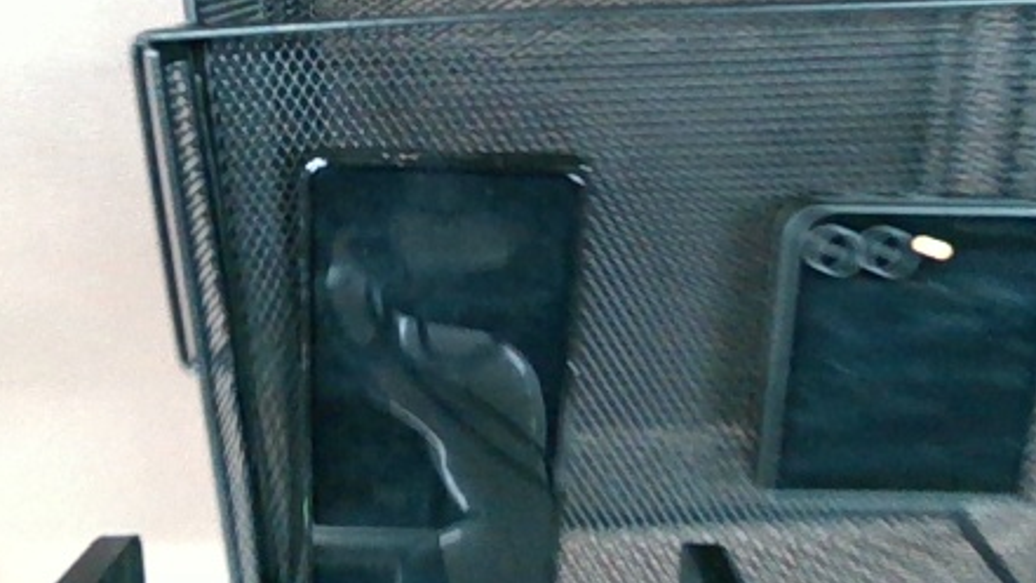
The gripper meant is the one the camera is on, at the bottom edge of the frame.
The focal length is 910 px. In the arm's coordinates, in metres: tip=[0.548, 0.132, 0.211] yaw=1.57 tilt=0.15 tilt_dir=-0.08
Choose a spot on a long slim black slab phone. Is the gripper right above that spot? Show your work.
Long slim black slab phone: pixel (440, 372)
Spot straight below the gripper: (439, 385)
Gap right in the image ≈ 0.000 m
Gap up in the image ≈ 0.004 m
Image right, in the arm's axes = (cos(yaw), sin(yaw)) = (cos(1.57), sin(1.57)) = (0.001, 1.000)
Image up, in the arm's axes = (-sin(yaw), cos(yaw)) = (-1.000, 0.001)
Move = gap right * image right + gap up * image up = 0.000 * (0.001, 1.000) + 0.004 * (-1.000, 0.001) = (-0.004, 0.000) m
Goal = tip + move = (0.548, 0.132) + (-0.004, 0.000) = (0.544, 0.132) m
Length of the move = sqrt((-0.004)^2 + 0.000^2) = 0.004 m
Lined up (within 0.02 m)? 0.004 < 0.02, so yes
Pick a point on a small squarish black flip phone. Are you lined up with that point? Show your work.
Small squarish black flip phone: pixel (919, 346)
Spot straight below the gripper: (439, 385)
Gap right in the image ≈ 0.122 m
Gap up in the image ≈ 0.011 m
Image right, in the arm's axes = (cos(yaw), sin(yaw)) = (cos(1.57), sin(1.57)) = (0.001, 1.000)
Image up, in the arm's axes = (-sin(yaw), cos(yaw)) = (-1.000, 0.001)
Move = gap right * image right + gap up * image up = 0.122 * (0.001, 1.000) + 0.011 * (-1.000, 0.001) = (-0.011, 0.122) m
Goal = tip + move = (0.548, 0.132) + (-0.011, 0.122) = (0.537, 0.254) m
Length of the move = sqrt((-0.011)^2 + 0.122^2) = 0.122 m
Lined up (within 0.02 m)? 0.122 >= 0.02, so no
